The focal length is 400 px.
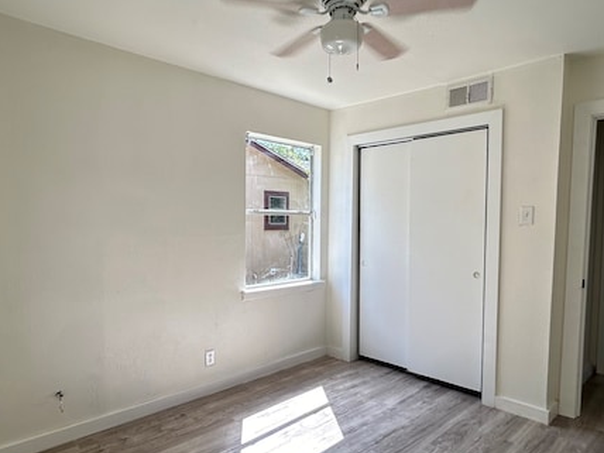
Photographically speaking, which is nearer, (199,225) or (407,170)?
(199,225)

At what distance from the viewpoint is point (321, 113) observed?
413 cm

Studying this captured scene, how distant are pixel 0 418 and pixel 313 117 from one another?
3393 millimetres

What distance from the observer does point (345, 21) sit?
182cm

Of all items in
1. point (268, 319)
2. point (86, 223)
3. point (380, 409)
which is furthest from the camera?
point (268, 319)

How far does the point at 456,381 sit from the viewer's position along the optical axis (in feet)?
11.1

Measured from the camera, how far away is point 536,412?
290cm

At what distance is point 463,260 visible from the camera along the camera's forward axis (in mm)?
3328

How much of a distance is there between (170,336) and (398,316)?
2.07 metres

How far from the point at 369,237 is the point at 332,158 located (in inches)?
35.2

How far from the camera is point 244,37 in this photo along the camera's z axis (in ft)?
8.08

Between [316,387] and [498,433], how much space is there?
1351 mm

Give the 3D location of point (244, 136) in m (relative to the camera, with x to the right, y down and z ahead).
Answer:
(-0.49, -0.74, 3.39)

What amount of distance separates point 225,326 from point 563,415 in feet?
8.52

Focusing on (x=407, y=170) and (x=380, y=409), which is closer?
(x=380, y=409)

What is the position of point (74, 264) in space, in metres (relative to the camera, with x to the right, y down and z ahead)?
(-1.43, 0.24, 2.43)

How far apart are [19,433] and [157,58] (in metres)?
2.53

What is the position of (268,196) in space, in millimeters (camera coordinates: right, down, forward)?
(-315, -262, 3687)

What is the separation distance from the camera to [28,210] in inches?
89.2

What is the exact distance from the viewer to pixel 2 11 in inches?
85.4

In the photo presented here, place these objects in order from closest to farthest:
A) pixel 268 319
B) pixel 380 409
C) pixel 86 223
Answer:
pixel 86 223 < pixel 380 409 < pixel 268 319

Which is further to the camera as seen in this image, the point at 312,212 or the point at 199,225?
the point at 312,212

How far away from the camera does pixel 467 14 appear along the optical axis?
7.41 ft
